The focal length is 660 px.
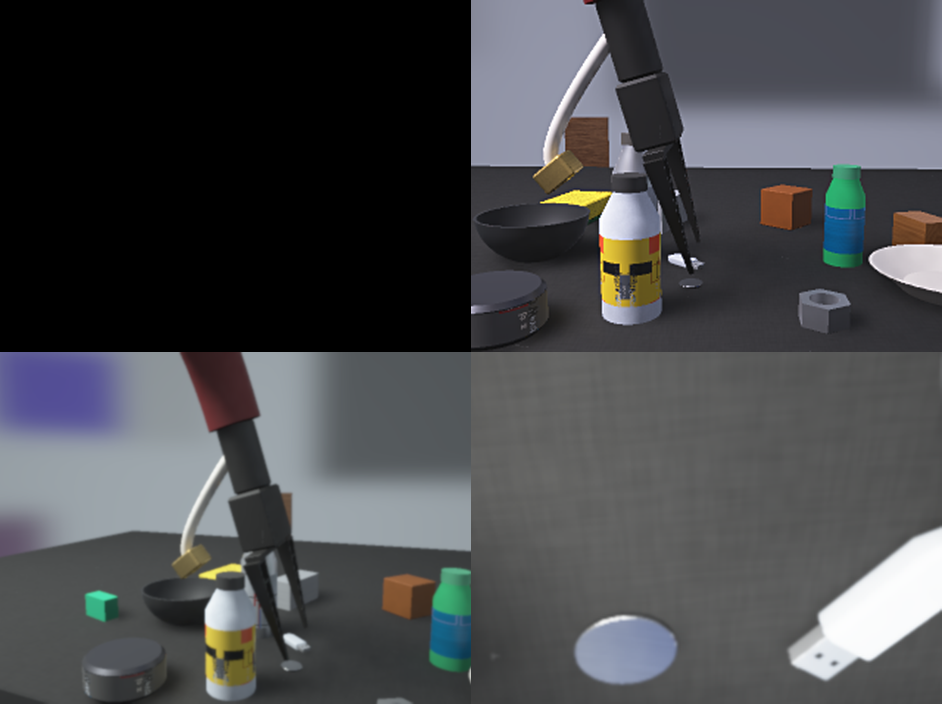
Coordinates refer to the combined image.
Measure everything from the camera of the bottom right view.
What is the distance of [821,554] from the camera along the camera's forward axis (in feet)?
0.47

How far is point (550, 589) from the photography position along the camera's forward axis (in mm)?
140

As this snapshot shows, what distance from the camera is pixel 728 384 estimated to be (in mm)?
114

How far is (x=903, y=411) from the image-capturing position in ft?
0.41

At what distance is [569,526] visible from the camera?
0.13 meters

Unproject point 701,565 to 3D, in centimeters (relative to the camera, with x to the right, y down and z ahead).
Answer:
(-0.1, 0.8, 14.2)

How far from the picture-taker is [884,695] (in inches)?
7.19

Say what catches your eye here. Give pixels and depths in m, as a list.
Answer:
- plug [890, 601]: 0.145 m
- coin [624, 647]: 0.153 m

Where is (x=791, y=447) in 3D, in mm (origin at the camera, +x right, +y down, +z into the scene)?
(16, -15, 125)

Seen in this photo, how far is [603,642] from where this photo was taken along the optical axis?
0.15m

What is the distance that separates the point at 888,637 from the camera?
0.501 ft
